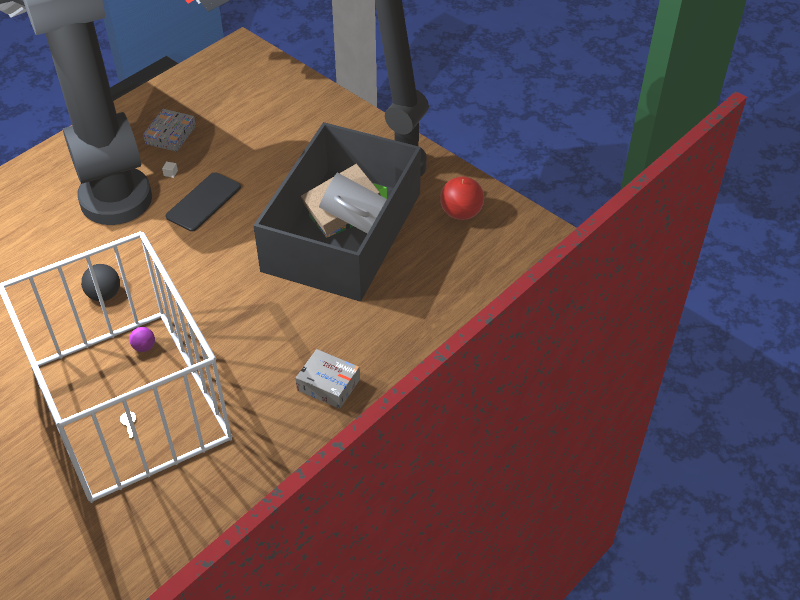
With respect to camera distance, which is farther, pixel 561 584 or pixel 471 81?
pixel 471 81

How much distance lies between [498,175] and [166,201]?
164.8cm

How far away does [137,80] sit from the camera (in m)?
3.31

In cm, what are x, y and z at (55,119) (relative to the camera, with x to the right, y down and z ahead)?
(-118.5, -62.1, 374.0)

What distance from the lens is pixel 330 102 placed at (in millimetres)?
2312

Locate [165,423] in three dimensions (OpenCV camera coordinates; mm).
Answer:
(-352, 186, 1634)

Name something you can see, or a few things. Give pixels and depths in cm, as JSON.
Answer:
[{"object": "box", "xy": [328, 378], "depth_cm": 178.6}, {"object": "mug", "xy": [352, 202], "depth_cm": 192.7}]

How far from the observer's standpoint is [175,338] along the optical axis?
187.5cm

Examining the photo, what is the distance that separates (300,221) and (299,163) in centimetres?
12.1

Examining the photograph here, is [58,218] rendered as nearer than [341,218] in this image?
No

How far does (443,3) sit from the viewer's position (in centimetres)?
419.3

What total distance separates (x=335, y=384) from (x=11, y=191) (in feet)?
2.70

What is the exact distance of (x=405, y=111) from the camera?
202.3cm

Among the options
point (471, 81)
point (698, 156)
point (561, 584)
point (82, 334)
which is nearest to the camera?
point (698, 156)

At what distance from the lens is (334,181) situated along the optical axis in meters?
1.93

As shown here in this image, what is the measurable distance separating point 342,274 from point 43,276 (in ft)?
1.82

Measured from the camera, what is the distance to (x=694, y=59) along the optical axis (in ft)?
10.06

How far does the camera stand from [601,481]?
2.23 meters
